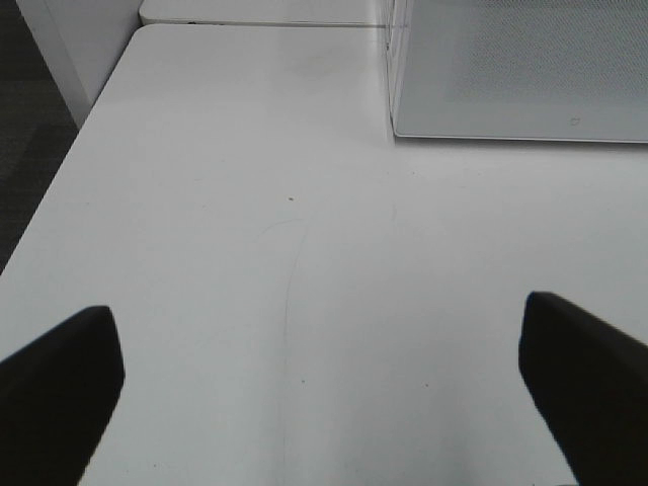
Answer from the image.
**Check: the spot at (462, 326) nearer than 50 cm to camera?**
Yes

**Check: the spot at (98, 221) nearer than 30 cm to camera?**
No

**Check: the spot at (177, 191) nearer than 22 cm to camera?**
No

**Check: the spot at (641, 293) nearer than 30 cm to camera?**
No

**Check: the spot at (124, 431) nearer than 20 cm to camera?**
No

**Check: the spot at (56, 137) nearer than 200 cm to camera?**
Yes

